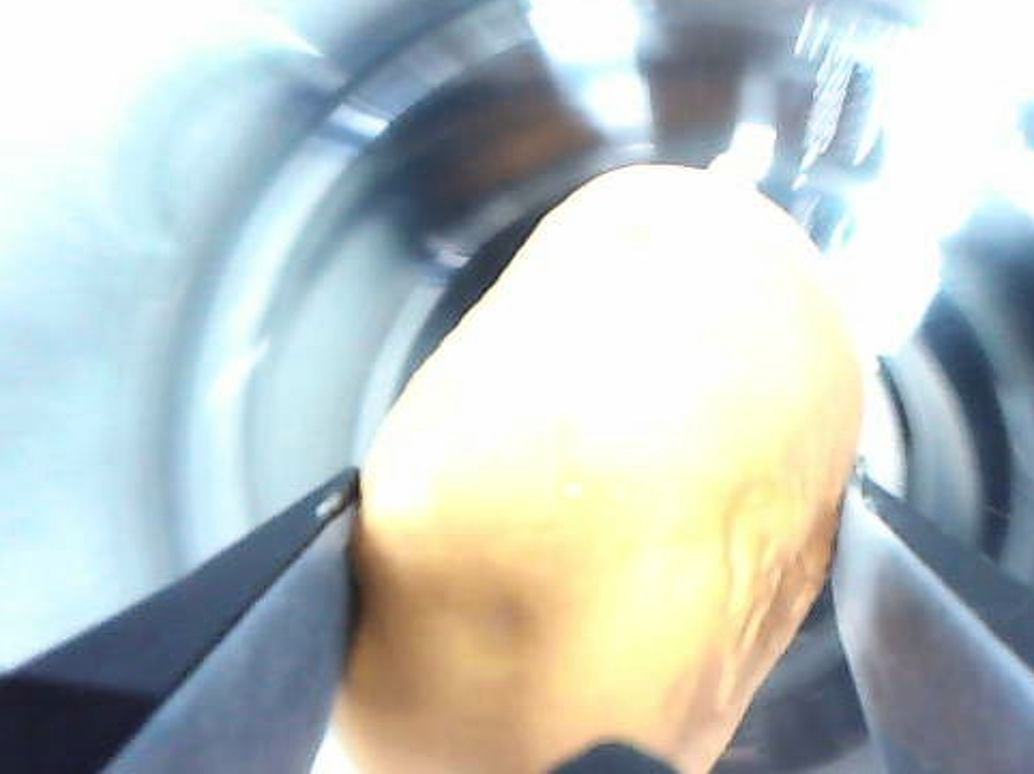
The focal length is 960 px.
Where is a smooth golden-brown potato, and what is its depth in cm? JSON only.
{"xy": [603, 481], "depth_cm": 10.3}
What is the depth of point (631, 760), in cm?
8.5
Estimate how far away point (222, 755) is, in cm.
9.3
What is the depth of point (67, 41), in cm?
39.3
